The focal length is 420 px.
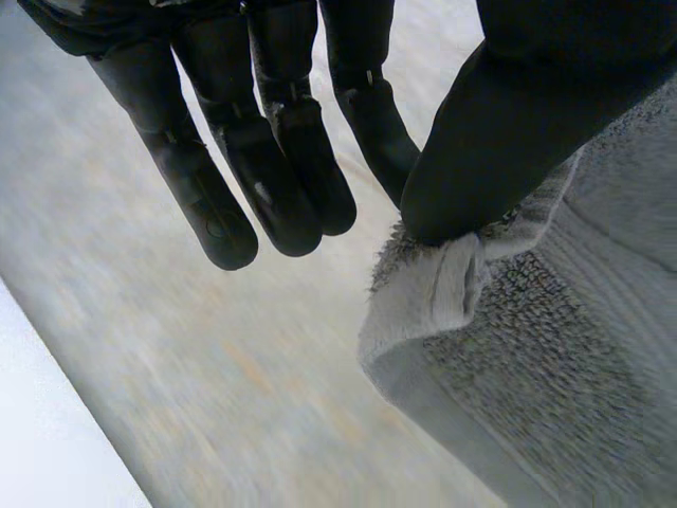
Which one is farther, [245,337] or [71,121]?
[71,121]

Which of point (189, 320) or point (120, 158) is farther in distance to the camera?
point (120, 158)

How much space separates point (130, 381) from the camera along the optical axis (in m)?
0.620

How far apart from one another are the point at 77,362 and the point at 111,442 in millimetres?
144

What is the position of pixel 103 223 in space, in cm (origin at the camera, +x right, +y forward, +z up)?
(-41.4, 72.3, 5.9)

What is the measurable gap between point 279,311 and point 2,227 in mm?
573

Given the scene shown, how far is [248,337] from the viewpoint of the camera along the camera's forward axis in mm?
623

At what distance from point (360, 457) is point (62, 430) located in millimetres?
390

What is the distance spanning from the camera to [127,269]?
2.256ft

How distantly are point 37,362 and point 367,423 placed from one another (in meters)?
0.473

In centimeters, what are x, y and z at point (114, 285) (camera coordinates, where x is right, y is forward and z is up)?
(-37.3, 68.5, -4.6)

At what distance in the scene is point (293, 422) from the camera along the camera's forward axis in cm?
57.2

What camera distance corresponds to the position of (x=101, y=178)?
75.4 cm

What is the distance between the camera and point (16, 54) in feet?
3.000

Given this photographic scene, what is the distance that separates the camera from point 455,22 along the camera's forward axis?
2.472 feet

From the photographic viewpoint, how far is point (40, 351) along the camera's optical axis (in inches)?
23.65

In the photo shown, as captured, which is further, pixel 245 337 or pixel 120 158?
pixel 120 158

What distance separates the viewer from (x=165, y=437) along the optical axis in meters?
0.589

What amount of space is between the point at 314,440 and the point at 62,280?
508 millimetres

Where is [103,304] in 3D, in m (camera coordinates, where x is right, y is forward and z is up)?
(-0.389, 0.680, -0.077)

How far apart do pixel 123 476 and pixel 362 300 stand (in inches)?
15.65
